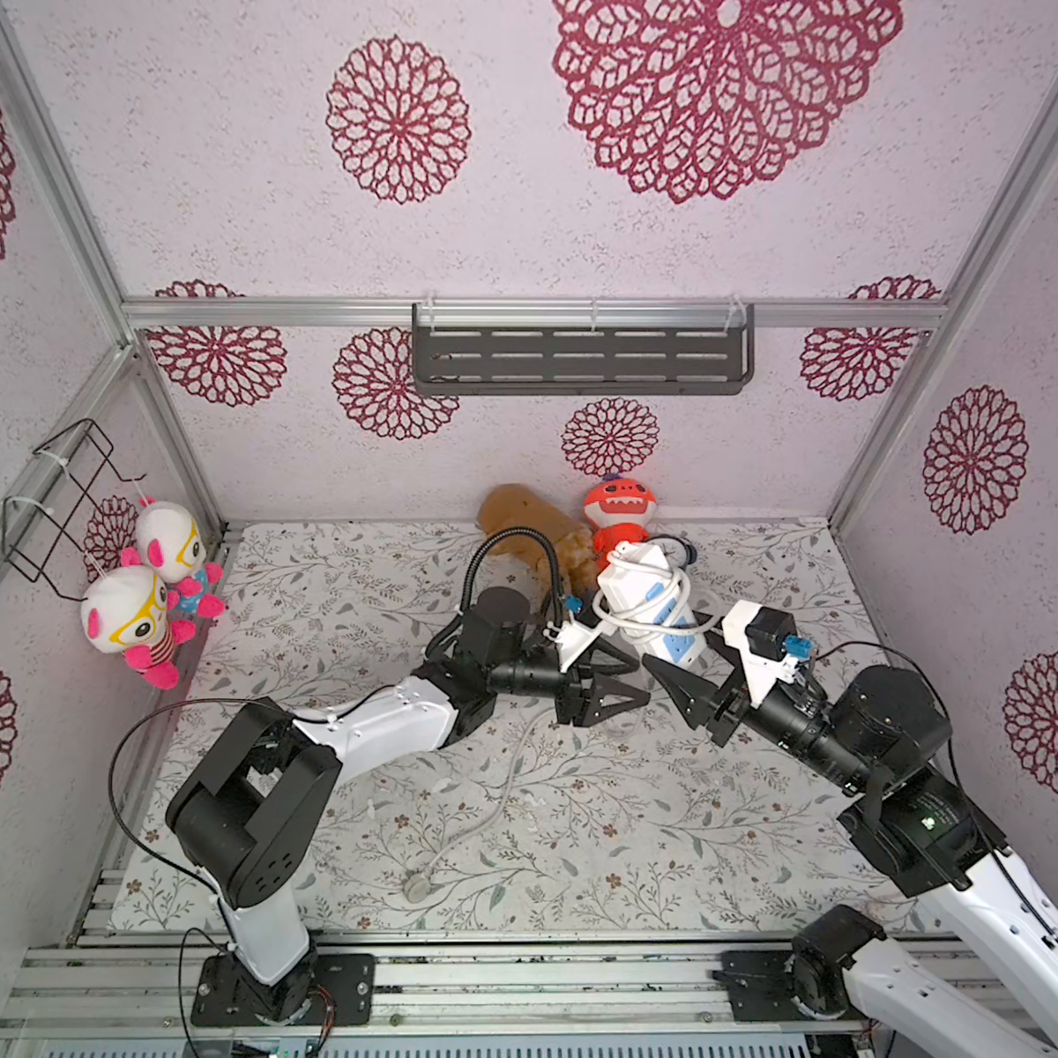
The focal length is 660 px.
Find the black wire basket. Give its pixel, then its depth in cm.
(76, 463), 82.0 cm
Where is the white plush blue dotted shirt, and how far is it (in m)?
(171, 547), 0.944 m
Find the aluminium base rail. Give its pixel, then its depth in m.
(660, 994), 0.767 m
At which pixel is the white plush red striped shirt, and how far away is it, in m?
(126, 611), 0.864 m
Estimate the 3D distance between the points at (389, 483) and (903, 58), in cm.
90.7
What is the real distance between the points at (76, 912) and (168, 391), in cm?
76.4
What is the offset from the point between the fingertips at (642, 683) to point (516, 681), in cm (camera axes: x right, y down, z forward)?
-14.8, -0.9, -3.9
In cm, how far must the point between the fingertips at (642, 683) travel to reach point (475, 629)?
22.5
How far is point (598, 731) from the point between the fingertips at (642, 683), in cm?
23.0
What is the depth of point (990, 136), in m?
0.796
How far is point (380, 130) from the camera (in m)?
0.786
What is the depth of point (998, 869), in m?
0.471
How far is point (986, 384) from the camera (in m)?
0.913
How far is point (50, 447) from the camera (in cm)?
80.4
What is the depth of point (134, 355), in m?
0.965
